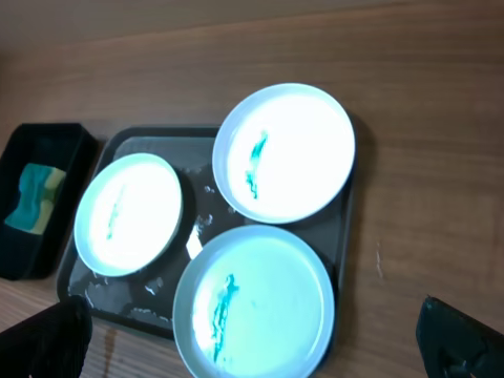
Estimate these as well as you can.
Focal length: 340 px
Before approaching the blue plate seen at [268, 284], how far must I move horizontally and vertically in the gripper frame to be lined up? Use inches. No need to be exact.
1in right and 8in down.
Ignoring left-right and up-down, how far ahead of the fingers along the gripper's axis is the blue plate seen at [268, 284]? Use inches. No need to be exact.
9in.
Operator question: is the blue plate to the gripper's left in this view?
No.
